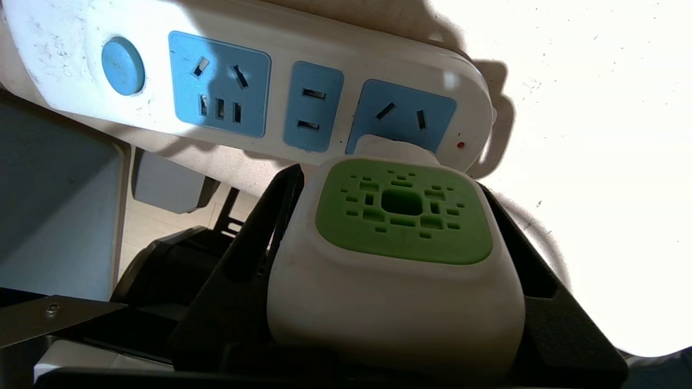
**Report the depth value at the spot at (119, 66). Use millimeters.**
137 millimeters

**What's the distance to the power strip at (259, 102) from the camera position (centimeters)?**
14.4 centimeters

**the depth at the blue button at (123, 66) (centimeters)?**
13.7 centimeters

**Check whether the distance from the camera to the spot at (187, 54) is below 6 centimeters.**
no

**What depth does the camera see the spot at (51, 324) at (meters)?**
0.291 meters

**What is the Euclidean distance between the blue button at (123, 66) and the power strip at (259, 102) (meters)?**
0.054 meters

